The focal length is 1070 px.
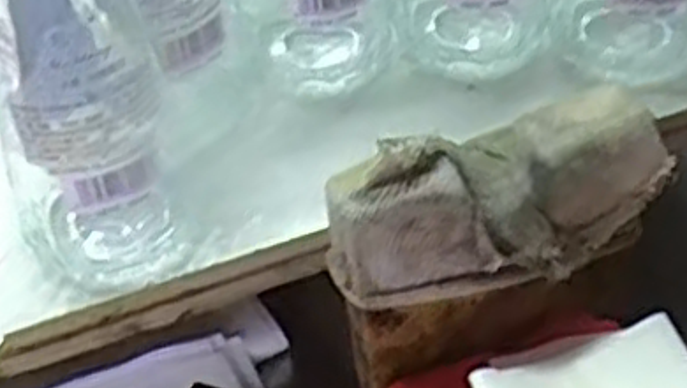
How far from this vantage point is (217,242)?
0.407 meters

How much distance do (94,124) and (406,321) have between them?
0.148m

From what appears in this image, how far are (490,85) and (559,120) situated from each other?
7.2 centimetres

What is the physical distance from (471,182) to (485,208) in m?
0.011

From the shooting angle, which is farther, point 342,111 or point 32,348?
point 342,111

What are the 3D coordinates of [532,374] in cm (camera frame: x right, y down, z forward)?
(7.2, 6.8, 40.9)

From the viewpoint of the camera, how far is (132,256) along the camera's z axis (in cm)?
40.0

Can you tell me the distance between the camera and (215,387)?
19.38 inches

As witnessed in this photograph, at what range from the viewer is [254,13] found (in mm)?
446

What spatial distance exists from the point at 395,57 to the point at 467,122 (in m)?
0.043

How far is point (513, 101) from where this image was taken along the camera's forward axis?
470 mm

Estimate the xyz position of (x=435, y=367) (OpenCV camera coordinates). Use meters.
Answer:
(0.037, 0.069, 0.432)

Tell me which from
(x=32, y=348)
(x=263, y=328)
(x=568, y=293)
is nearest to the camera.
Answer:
(x=32, y=348)

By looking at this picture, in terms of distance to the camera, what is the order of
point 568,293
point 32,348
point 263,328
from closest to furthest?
point 32,348, point 568,293, point 263,328

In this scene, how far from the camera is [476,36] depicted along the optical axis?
0.469 m

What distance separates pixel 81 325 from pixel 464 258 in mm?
142

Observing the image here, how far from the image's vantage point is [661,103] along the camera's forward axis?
466 millimetres

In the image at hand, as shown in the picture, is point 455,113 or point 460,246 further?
point 455,113

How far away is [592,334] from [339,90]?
0.147 meters

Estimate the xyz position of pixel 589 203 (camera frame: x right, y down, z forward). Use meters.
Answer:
(0.094, 0.004, 0.410)

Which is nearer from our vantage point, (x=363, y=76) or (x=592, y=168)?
(x=592, y=168)

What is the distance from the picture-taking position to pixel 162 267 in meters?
0.396

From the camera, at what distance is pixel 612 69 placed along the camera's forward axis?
47.2cm
